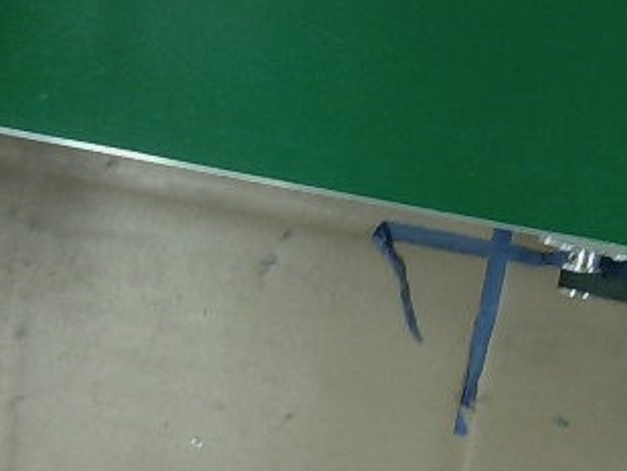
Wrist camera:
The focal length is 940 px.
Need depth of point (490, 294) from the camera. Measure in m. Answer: 0.481 m
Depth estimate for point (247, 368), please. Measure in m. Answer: 0.510 m
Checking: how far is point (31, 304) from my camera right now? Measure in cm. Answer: 53.0 cm
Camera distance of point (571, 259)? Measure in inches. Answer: 17.1 in
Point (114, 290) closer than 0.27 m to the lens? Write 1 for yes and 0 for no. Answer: 0
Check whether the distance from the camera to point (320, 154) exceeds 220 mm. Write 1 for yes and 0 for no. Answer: 1
